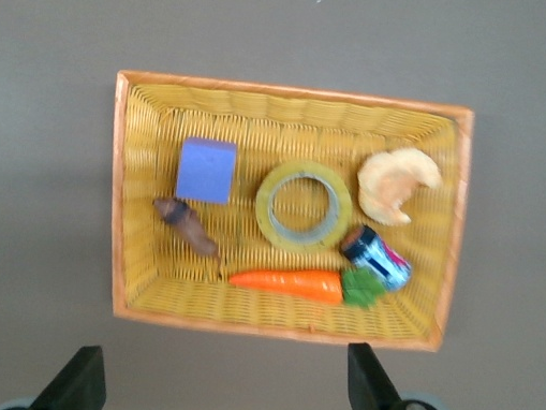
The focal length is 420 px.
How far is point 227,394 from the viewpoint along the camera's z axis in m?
0.564

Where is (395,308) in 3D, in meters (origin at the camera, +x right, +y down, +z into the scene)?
(0.155, 0.132, 0.536)

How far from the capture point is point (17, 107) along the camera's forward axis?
0.504 metres

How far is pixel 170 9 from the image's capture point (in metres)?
0.491

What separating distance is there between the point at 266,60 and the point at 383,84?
14.6 cm

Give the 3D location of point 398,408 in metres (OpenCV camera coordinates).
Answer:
(0.032, 0.053, 0.109)

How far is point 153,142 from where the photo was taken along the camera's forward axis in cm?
50.0

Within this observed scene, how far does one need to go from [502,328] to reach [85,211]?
1.869ft

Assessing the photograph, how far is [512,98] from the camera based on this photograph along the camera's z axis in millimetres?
519

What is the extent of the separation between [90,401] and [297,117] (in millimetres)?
404

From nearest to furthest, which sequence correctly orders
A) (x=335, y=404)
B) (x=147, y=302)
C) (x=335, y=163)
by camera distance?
(x=147, y=302) < (x=335, y=163) < (x=335, y=404)

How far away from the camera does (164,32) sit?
49.5 cm

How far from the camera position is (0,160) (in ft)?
1.681

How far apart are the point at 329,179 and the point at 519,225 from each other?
26.0cm

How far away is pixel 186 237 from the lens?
48.0cm

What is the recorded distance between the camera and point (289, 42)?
50.2cm

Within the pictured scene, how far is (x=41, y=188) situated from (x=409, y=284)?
0.485m

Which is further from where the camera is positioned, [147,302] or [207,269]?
[207,269]

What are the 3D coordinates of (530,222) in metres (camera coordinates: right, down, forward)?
(0.329, 0.023, 0.543)

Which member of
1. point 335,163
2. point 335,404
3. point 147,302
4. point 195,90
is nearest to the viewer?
point 195,90

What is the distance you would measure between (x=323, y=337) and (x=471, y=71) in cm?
36.9

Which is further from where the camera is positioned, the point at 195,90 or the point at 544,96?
the point at 544,96

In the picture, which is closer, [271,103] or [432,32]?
[271,103]
